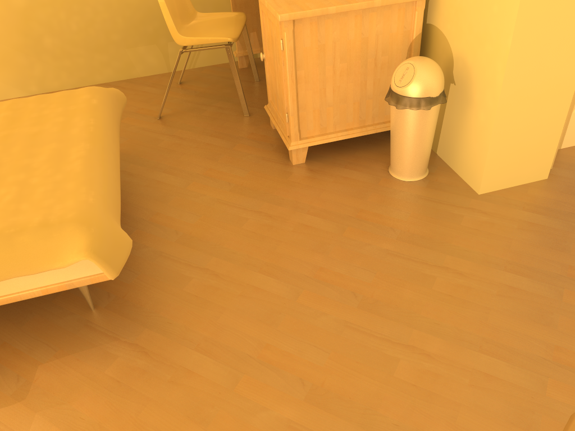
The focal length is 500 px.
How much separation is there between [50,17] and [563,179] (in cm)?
302

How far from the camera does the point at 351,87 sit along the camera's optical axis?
90.1 inches

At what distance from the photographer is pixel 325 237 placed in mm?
1992

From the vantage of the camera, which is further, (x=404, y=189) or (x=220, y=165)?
(x=220, y=165)

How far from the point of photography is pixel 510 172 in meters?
2.12

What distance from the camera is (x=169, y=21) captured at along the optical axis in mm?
2620

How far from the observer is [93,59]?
10.8 feet

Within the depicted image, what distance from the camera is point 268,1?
2115 mm

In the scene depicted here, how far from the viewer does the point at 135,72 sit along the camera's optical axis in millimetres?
3415

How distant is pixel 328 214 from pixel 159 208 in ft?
2.47

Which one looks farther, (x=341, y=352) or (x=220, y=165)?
(x=220, y=165)

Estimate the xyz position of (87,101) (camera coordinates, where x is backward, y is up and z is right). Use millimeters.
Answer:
(-2138, 488, -859)

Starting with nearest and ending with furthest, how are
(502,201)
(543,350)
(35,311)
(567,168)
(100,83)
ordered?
(543,350) < (35,311) < (502,201) < (567,168) < (100,83)

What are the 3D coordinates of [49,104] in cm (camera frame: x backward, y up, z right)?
(-215, 48, -103)

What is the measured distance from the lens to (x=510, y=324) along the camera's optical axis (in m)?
1.60

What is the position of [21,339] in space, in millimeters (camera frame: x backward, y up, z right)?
(-1677, -419, -896)

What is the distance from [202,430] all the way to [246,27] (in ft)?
7.94

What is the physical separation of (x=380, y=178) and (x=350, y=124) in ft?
1.05

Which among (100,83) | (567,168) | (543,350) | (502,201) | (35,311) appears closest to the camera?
(543,350)

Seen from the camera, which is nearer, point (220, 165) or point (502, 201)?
point (502, 201)

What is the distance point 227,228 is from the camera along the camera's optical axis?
207 centimetres

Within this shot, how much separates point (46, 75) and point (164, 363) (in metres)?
2.51

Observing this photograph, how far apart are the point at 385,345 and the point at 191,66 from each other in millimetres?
2612
